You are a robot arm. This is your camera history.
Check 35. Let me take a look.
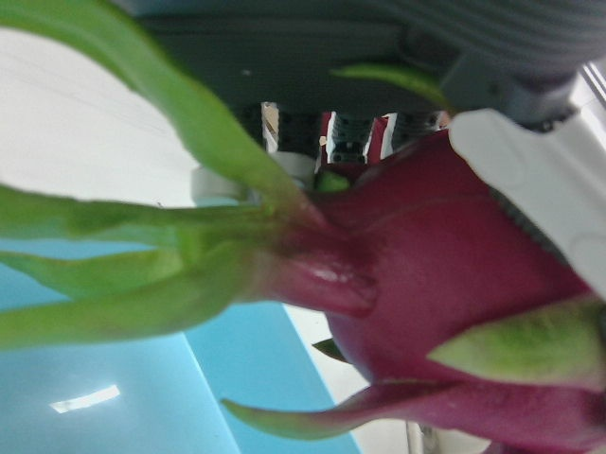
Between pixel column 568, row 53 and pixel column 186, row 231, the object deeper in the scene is pixel column 186, row 231.
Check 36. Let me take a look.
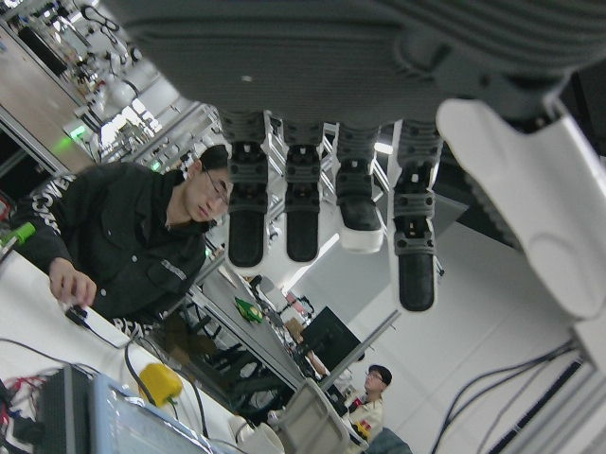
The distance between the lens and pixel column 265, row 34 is 82mm.
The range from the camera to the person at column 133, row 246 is 1306mm.
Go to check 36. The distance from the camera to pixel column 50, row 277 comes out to 902mm.
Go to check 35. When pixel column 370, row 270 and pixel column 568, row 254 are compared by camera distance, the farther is pixel column 370, row 270.
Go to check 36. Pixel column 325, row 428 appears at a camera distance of 2079mm.
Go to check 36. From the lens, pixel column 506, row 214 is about 85mm away.
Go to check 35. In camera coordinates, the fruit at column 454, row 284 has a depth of 92mm.
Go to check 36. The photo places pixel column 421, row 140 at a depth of 177mm.
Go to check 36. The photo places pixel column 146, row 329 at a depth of 1364mm.
